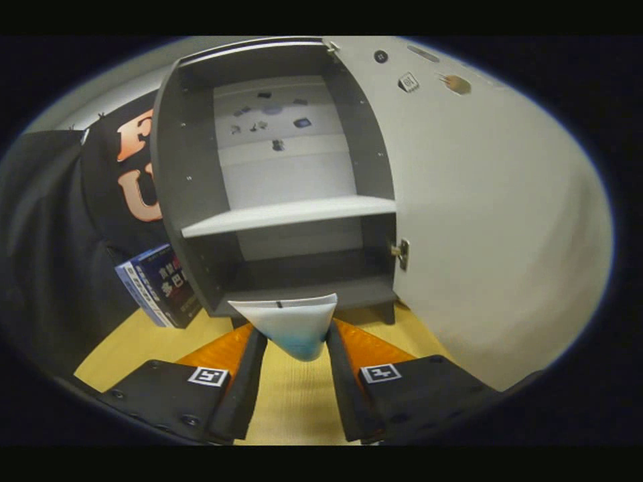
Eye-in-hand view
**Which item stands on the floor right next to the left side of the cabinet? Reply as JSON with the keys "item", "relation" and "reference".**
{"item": "blue box", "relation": "next to", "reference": "cabinet"}

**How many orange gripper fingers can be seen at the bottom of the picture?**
Two orange fingers

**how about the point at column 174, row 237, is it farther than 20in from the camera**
No.

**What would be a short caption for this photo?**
Robot gripper facing an open cabinet

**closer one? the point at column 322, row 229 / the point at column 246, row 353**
The point at column 246, row 353.

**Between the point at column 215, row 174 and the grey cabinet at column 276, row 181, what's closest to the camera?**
It looks like the point at column 215, row 174 is nearer.

